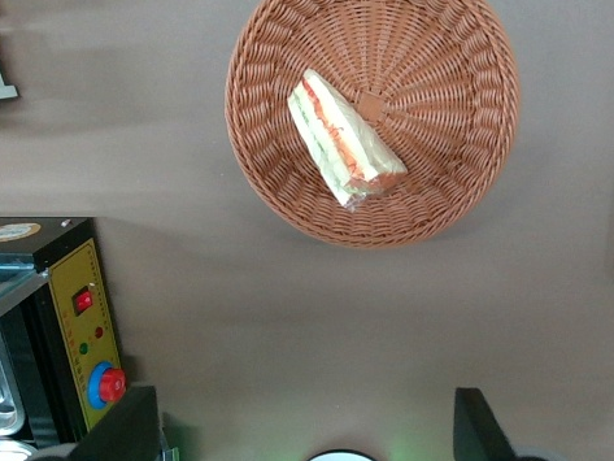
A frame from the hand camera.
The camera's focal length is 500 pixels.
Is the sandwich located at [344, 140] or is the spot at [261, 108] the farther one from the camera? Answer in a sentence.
In terms of distance to the camera, between the sandwich located at [344, 140] and the spot at [261, 108] the larger belongs to the spot at [261, 108].
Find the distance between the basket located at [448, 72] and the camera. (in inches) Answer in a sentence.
The basket located at [448, 72] has a depth from the camera of 20.4 inches.
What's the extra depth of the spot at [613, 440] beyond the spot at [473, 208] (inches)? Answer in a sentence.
Depth-wise, the spot at [613, 440] exceeds the spot at [473, 208] by 5.7 inches.
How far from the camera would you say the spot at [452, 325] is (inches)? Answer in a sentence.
The spot at [452, 325] is at a depth of 25.1 inches.
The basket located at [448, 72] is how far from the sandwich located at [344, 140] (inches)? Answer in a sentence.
Measured point to point, the sandwich located at [344, 140] and the basket located at [448, 72] are 5.7 inches apart.
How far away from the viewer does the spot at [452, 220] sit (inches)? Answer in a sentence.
The spot at [452, 220] is at a depth of 20.9 inches.
